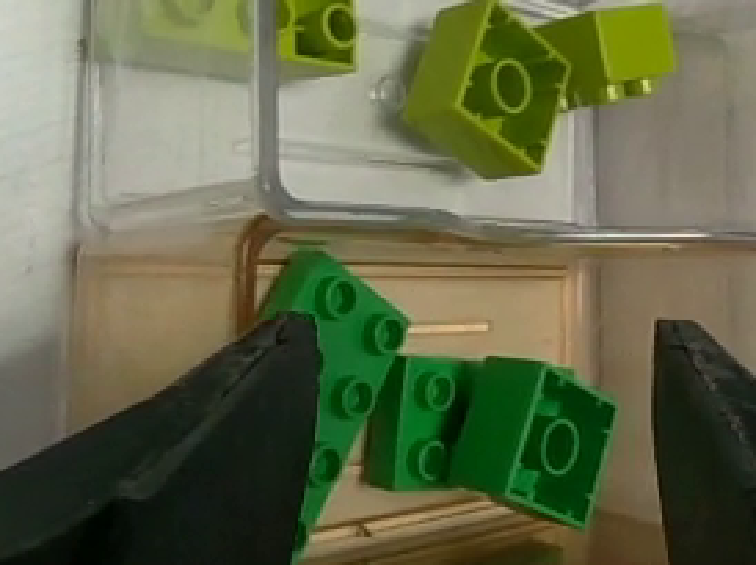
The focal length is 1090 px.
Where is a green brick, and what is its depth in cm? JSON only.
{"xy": [489, 86], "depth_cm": 25.6}
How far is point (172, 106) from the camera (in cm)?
18.1
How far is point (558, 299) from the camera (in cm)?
31.1
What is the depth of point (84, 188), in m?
0.206
